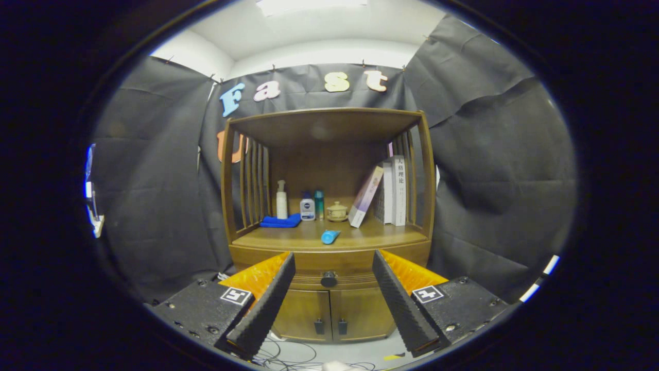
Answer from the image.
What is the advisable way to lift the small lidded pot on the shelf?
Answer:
Grip its body gently, keeping it level.
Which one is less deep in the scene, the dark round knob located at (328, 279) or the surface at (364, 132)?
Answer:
dark round knob located at (328, 279)
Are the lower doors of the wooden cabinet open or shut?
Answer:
Shut.
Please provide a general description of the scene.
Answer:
A brown wooden cabinet stands in front of dark sheeting, with colourful letters displayed above it. Its open shelf holds bottles, a blue cloth, a small lidded pot, a blue tube and several books. Two gripper jaws with orange parts extend into the foreground.
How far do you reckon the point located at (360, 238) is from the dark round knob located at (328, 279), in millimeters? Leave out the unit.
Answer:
157
